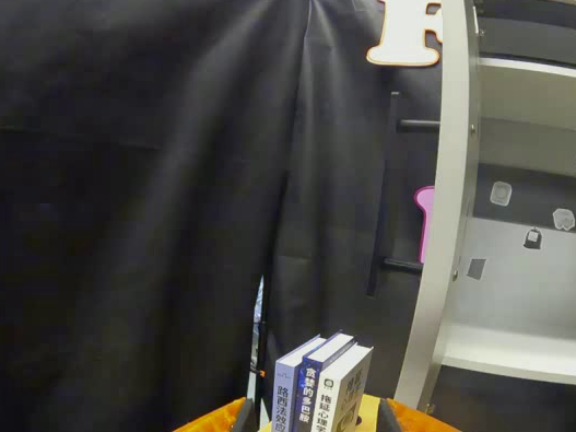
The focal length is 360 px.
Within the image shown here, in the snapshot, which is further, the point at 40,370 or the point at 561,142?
the point at 561,142

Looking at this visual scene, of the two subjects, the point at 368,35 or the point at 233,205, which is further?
the point at 368,35

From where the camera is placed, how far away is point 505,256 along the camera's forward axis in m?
0.561

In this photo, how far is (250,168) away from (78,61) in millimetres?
411

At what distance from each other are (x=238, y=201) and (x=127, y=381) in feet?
1.380

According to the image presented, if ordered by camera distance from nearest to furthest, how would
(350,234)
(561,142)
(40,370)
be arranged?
(40,370) < (561,142) < (350,234)

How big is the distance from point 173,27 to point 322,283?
2.226 ft

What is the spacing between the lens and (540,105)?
444 millimetres

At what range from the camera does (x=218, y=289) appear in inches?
25.34

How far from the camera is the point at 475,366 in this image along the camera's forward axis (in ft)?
1.097

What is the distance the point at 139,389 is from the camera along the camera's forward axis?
476mm

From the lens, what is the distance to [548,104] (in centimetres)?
42.7

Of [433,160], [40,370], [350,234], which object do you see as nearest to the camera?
[40,370]

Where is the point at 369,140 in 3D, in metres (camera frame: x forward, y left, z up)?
(0.755, -0.180, 0.195)

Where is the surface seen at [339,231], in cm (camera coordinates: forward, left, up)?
(77.8, -11.5, -3.8)

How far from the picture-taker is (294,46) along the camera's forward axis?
2.529ft

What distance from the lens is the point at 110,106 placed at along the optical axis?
0.432 m

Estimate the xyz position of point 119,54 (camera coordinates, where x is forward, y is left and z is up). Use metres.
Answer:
(0.419, 0.249, 0.274)

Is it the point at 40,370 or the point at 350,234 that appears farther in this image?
the point at 350,234

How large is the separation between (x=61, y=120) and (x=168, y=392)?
0.534 metres

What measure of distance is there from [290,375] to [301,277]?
338 mm

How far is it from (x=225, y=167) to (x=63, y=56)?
371 mm

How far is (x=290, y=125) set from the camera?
2.582 ft
